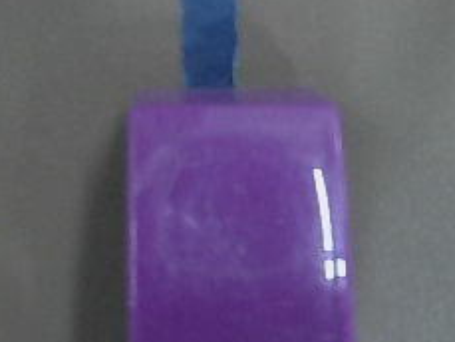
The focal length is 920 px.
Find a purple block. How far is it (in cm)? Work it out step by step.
Position in the image: (241, 303)
Edge pixels: (130, 312), (352, 310)
Span in pixels = sqrt((352 - 130)**2 + (312 - 310)**2) = 222 px
Physical span ~ 3.2 cm
Depth = focal length * physical span / span in pixels = 920 * 3.2 / 222 = 13.3 cm
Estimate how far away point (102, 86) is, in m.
0.161
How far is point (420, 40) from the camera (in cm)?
15.9
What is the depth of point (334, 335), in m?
0.133
